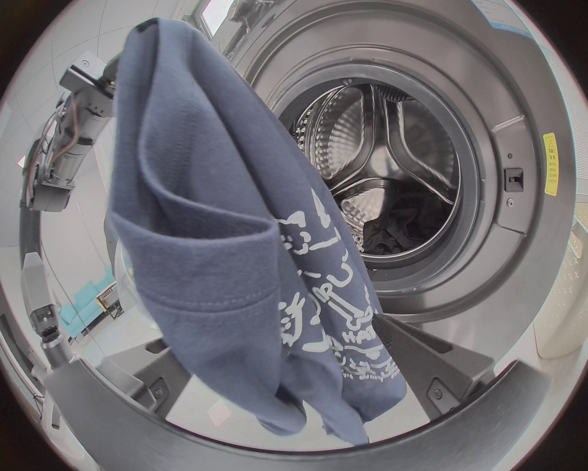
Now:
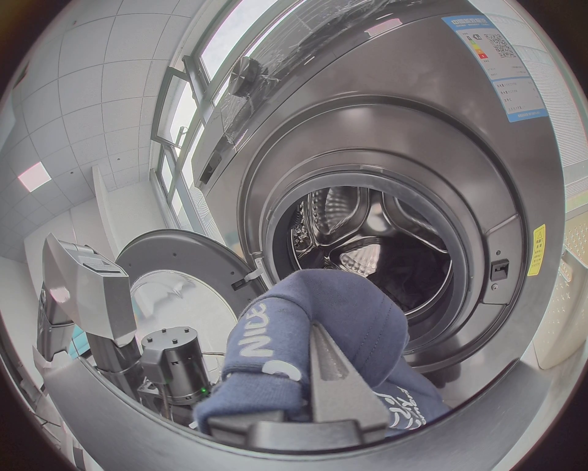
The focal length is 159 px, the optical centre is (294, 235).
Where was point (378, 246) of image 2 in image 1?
[382, 190]
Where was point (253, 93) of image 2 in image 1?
[249, 15]
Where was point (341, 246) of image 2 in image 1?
[343, 191]
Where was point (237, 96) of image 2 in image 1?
[234, 22]
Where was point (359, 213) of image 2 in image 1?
[362, 153]
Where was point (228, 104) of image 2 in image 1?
[226, 31]
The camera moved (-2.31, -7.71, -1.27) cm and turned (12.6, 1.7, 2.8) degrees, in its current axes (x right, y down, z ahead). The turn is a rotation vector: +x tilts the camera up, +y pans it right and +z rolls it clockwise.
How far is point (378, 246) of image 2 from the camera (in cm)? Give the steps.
Match in image 1: (382, 190)
Lens distortion: too large to triangulate
Estimated depth ≈ 43.1 cm
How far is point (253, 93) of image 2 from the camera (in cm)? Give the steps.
Match in image 1: (249, 15)
Lens distortion: too large to triangulate
Estimated depth ≈ 16.0 cm
